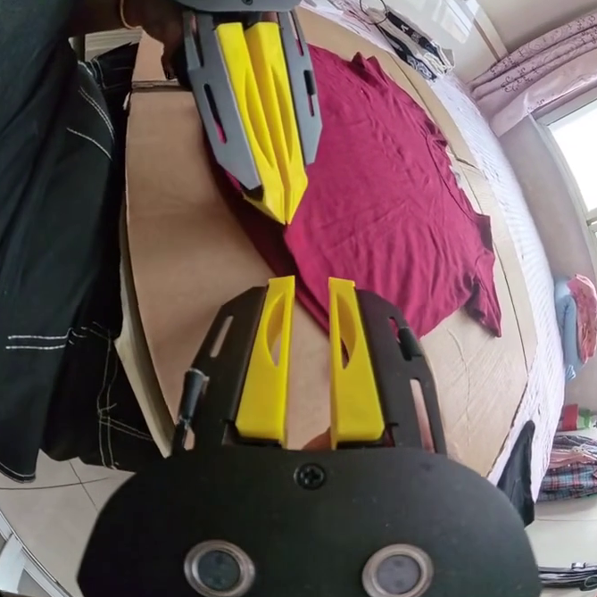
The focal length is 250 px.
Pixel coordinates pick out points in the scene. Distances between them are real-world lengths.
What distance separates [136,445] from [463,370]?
20.01 inches

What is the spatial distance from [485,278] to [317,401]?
21.40 inches

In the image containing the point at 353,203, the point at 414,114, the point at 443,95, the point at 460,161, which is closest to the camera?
the point at 353,203

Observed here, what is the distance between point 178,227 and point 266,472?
235 millimetres

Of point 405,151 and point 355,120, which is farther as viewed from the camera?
point 405,151

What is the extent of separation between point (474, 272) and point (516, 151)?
2.615 m

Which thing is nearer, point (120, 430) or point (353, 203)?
point (120, 430)

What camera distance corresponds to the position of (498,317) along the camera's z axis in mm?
506

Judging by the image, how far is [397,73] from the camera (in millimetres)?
656

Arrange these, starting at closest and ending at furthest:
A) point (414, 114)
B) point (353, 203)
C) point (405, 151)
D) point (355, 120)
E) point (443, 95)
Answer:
point (353, 203) < point (355, 120) < point (405, 151) < point (414, 114) < point (443, 95)

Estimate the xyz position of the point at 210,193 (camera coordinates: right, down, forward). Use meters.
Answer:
(-0.096, -0.111, 0.246)

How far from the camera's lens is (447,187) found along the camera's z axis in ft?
1.735

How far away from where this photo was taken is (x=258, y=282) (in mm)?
251

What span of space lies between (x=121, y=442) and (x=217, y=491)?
0.782 feet

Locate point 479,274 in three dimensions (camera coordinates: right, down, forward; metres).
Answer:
(0.430, -0.052, 0.501)

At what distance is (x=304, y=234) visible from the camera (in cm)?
28.3

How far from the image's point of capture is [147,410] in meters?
0.181

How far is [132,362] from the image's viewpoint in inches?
7.28

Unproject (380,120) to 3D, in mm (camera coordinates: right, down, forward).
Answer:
(175, -385, 441)

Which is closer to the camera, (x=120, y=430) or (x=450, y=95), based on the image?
(x=120, y=430)

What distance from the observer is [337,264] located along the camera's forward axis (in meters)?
0.294

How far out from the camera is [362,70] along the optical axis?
17.89 inches

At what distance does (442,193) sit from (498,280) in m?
0.346
